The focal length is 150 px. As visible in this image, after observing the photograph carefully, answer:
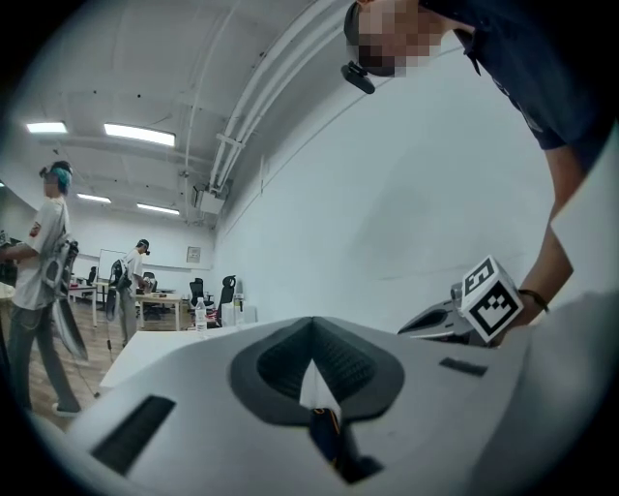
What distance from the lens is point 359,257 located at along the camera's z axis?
612 millimetres

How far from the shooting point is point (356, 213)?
649 mm

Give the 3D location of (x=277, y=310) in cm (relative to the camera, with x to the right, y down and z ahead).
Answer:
(-26.0, 49.0, 105.5)

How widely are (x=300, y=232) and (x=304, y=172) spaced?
0.46m

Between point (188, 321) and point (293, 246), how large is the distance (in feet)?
14.07

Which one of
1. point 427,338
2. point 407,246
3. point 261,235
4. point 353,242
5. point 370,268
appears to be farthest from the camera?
point 261,235

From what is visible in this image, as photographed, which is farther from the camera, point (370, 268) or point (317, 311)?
point (317, 311)

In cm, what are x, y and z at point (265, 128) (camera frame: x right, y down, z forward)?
(-73.8, -193.3, 192.8)

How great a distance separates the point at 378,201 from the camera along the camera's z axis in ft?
1.87

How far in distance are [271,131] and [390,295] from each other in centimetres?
240.9

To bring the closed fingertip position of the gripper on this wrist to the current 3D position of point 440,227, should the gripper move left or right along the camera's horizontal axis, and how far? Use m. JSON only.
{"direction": "right", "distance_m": 0.419}

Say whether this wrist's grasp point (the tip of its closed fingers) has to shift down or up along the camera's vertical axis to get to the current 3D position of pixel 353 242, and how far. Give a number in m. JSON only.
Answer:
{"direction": "up", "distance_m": 0.073}

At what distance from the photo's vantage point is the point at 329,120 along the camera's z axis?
0.86 meters

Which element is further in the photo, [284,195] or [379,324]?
[284,195]

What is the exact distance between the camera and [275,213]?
1.28 meters

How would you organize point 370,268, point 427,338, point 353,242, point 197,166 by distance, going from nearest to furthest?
point 427,338, point 370,268, point 353,242, point 197,166

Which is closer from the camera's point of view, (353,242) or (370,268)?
(370,268)

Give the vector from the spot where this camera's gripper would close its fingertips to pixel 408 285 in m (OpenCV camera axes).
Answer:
(0.333, 0.080, 0.334)

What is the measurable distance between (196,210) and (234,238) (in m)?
2.78

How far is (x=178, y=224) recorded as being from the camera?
3797 millimetres

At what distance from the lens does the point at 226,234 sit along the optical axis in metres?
2.99

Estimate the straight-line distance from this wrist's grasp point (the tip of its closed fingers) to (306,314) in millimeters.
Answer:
785

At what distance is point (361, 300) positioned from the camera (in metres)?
0.57

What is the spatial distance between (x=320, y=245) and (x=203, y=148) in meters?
3.28

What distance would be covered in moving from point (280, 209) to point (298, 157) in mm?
472

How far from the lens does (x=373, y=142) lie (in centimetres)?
60.1

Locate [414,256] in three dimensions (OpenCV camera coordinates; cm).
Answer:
(35.9, 3.2, 44.3)
